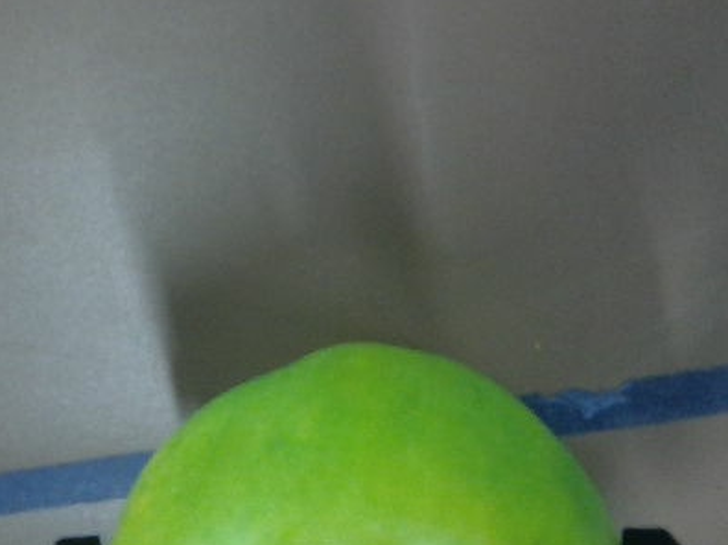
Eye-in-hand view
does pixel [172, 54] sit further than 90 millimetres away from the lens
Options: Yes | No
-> Yes
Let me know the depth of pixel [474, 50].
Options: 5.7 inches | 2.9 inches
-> 5.7 inches
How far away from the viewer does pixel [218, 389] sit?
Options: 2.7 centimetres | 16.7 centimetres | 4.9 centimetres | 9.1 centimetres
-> 16.7 centimetres
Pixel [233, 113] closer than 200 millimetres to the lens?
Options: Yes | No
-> Yes
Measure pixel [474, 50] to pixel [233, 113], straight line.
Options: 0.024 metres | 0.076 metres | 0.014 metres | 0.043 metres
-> 0.043 metres
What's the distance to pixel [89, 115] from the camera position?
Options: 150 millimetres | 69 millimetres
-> 150 millimetres
